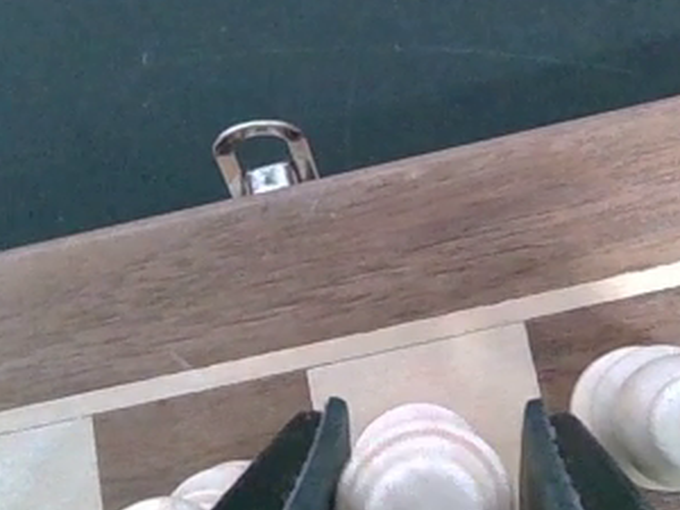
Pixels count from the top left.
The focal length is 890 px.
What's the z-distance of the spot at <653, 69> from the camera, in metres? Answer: about 0.146 m
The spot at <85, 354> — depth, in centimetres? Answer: about 13.2 cm
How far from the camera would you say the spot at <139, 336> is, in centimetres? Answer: about 13.1 cm
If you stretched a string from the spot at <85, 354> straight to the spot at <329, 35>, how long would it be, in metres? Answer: about 0.068 m
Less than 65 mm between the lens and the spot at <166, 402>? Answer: no
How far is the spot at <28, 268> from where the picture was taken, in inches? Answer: about 5.3 in
